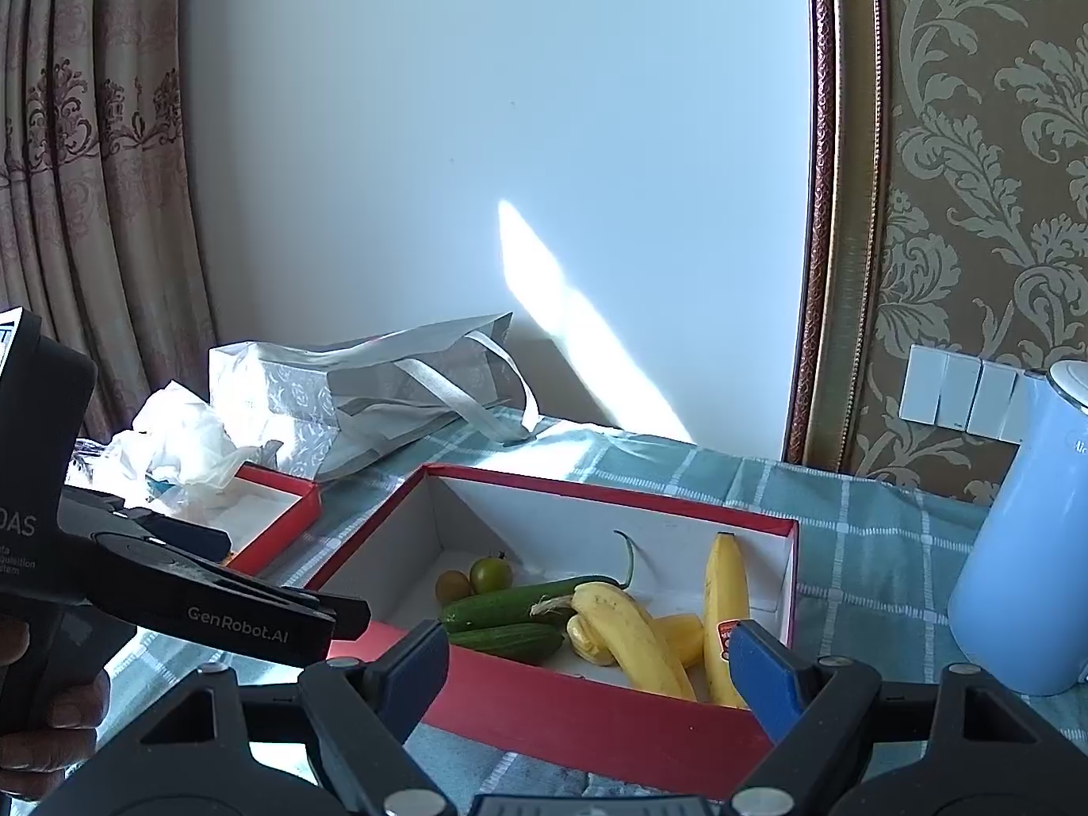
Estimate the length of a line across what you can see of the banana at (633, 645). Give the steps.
Physical size ≈ 3.3 cm
Opposite edges: (615, 659), (656, 628)
Apparent size = sqrt((656 - 615)^2 + (659 - 628)^2) = 51 px
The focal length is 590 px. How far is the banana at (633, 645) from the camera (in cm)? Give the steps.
Depth = focal length * physical size / apparent size = 590 * 3.3 / 51 = 38.2 cm
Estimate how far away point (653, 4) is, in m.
0.547
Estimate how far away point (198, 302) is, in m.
1.109
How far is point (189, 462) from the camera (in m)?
0.580
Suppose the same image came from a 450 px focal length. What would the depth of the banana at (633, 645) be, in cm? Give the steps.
Depth = focal length * physical size / apparent size = 450 * 3.3 / 51 = 29.1 cm
